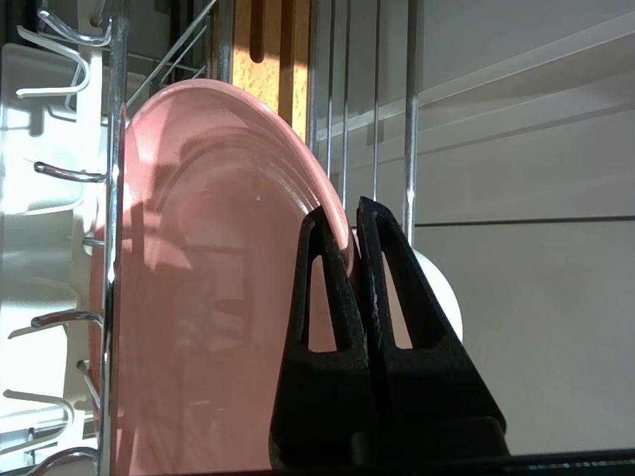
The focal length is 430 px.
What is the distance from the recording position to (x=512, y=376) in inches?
13.01

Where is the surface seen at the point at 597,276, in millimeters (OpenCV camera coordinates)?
(185, 26, 282)

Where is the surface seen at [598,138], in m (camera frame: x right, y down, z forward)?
(0.185, -0.065, 0.282)

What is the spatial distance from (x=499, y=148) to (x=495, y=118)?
0.024 meters

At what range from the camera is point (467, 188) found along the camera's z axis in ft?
1.219

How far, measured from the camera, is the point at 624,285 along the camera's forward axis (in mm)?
269

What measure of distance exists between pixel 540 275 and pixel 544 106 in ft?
0.401

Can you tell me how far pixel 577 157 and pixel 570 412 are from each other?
0.578 ft

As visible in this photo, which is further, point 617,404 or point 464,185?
point 464,185

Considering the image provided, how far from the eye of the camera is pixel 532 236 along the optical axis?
0.321 meters

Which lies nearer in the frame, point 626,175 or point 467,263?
point 626,175

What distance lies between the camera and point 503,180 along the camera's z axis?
342 millimetres

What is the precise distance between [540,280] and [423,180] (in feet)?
0.478

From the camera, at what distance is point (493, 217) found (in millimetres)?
350

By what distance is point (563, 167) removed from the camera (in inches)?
11.86

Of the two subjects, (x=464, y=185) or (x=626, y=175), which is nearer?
(x=626, y=175)

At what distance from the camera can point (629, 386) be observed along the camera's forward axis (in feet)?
0.870

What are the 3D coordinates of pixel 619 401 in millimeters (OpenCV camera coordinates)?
(192, 104, 270)

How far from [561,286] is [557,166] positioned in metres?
0.085

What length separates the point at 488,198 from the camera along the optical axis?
0.354m

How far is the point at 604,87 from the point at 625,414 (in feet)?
0.682
